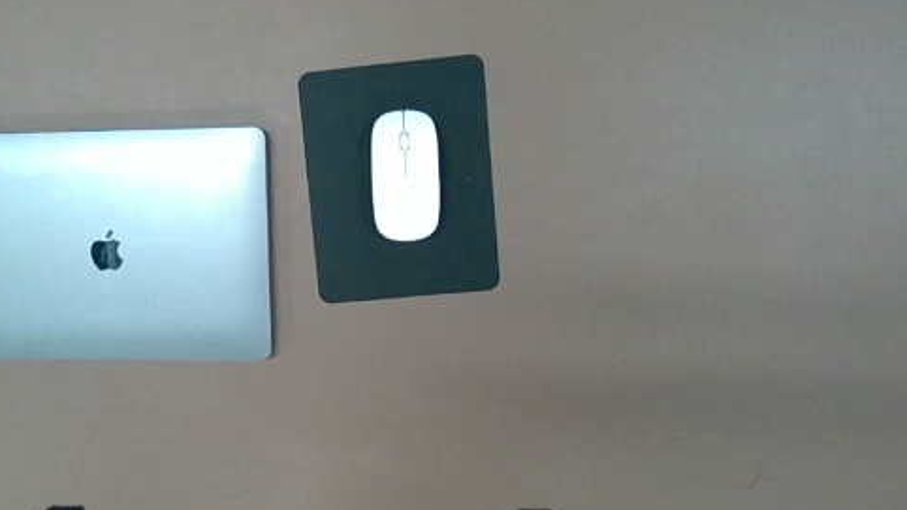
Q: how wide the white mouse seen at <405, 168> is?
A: 5.9 cm
